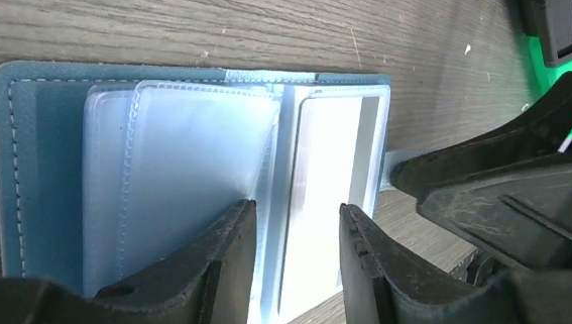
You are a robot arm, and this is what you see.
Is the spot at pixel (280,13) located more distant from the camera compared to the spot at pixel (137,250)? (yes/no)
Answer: yes
